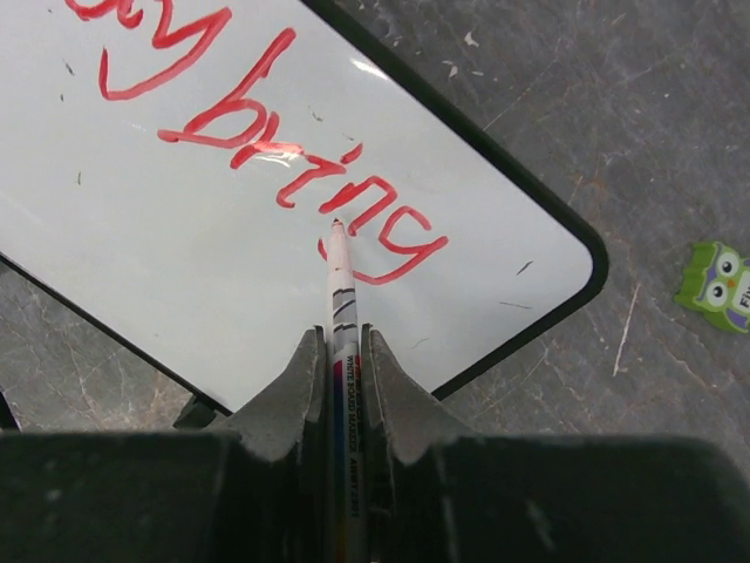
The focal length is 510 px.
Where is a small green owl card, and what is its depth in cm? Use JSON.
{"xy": [729, 290], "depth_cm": 35.9}
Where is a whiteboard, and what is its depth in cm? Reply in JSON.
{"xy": [149, 175], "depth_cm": 21.1}
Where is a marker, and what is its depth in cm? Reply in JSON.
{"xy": [339, 340], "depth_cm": 12.5}
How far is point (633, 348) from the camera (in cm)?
36.6
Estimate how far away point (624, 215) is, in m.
0.362
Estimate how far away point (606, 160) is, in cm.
35.8
